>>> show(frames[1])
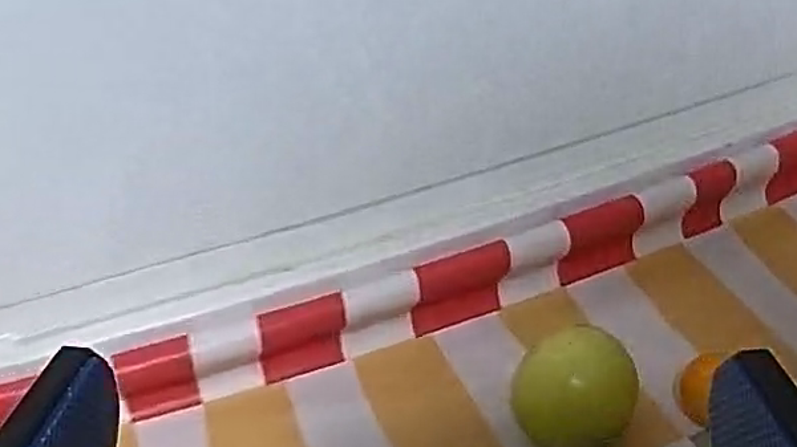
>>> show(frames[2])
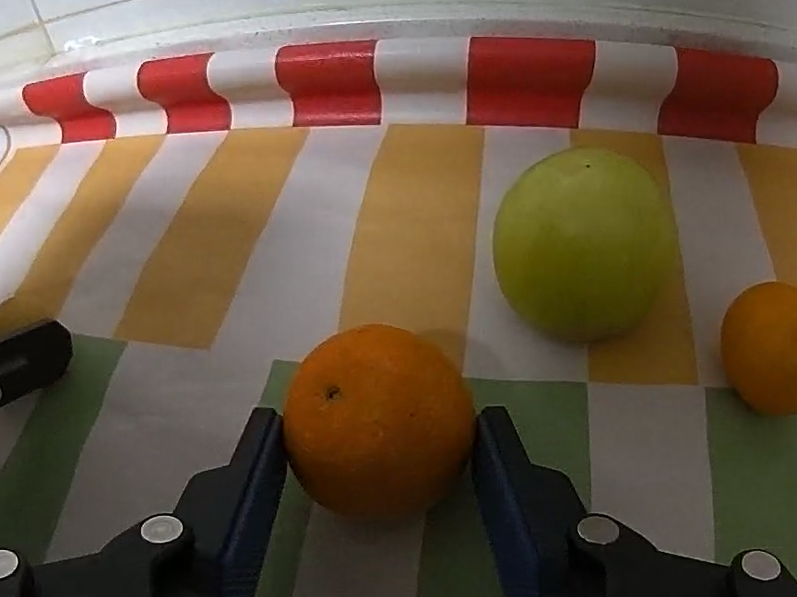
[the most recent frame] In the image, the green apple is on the right.
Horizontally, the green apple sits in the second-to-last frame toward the right.
